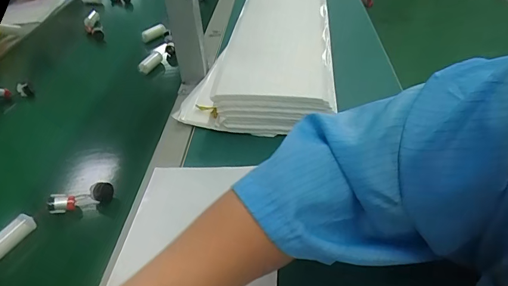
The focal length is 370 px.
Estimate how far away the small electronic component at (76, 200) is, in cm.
41.4
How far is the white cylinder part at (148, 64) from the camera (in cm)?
64.3
